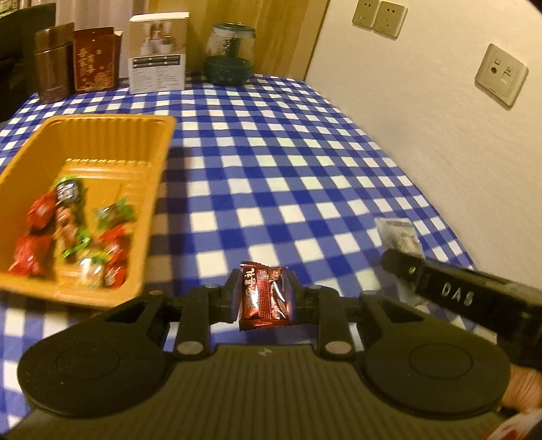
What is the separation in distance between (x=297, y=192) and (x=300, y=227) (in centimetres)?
6.3

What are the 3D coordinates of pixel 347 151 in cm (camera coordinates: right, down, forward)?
(16.6, -12.4, 47.1)

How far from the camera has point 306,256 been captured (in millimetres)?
277

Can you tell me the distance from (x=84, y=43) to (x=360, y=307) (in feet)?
2.21

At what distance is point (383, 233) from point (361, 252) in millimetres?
99

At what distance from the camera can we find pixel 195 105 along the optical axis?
0.48 meters

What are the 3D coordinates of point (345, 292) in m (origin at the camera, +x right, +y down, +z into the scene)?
(0.087, 0.084, 0.251)

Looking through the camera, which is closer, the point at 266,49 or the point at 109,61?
the point at 109,61

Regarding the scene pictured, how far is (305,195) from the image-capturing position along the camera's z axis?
0.35 m

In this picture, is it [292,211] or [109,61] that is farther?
[109,61]

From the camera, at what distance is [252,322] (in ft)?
0.42

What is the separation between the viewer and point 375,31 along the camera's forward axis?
447 millimetres

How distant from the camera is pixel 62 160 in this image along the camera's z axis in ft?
0.95

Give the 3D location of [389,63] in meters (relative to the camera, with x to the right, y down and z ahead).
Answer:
(0.282, -0.337, 0.444)

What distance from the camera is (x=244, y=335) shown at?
201 millimetres

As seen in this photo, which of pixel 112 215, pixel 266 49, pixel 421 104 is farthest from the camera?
pixel 266 49

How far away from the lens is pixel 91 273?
186 mm

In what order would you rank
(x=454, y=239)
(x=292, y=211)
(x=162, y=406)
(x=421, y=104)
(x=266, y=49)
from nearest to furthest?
(x=162, y=406), (x=292, y=211), (x=454, y=239), (x=421, y=104), (x=266, y=49)

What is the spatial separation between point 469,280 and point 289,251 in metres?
0.20

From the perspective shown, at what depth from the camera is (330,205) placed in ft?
1.13

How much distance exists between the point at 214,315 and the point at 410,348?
7.1cm

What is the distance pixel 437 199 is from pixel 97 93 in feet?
2.57

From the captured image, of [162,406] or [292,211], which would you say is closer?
[162,406]
